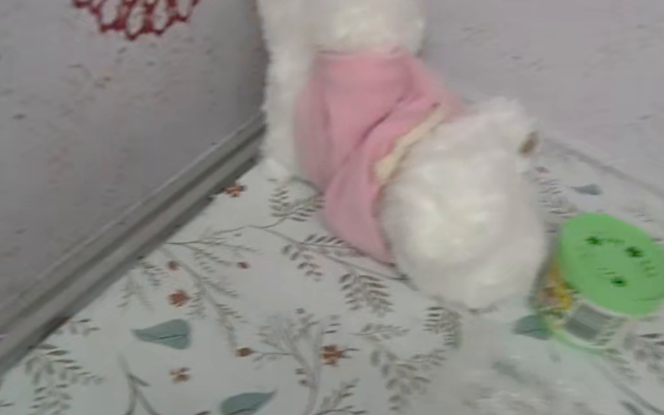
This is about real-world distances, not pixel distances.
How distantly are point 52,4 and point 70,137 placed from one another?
0.078 m

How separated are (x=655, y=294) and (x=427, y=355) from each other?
0.129 meters

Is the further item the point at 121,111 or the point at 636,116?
the point at 636,116

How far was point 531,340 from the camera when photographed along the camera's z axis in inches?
13.43

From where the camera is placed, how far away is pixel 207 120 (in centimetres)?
46.6

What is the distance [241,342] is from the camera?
0.310 m

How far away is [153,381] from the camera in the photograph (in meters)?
0.285

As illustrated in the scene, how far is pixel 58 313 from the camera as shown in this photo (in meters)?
0.318

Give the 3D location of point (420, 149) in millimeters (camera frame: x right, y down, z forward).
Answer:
(44, -27, 291)

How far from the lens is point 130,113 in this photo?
1.271 ft

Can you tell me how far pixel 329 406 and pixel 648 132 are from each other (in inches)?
15.11

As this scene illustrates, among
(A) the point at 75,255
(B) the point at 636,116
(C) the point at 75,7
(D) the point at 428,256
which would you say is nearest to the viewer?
(D) the point at 428,256

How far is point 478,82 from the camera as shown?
1.880 feet

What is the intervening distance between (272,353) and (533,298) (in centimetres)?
17.0

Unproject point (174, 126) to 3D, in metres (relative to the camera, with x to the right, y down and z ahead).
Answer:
(-0.122, -0.057, 0.432)

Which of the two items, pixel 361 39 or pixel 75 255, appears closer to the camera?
pixel 361 39

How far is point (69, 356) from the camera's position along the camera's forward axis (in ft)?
0.944

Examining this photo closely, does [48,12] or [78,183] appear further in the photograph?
[78,183]

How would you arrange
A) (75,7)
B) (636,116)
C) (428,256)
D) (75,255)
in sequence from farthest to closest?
(636,116) > (75,255) > (75,7) > (428,256)

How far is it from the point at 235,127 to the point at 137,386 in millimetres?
267

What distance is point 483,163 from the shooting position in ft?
0.905

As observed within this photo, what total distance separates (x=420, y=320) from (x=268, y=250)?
105 millimetres

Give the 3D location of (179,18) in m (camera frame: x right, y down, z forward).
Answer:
(-0.105, -0.120, 0.392)
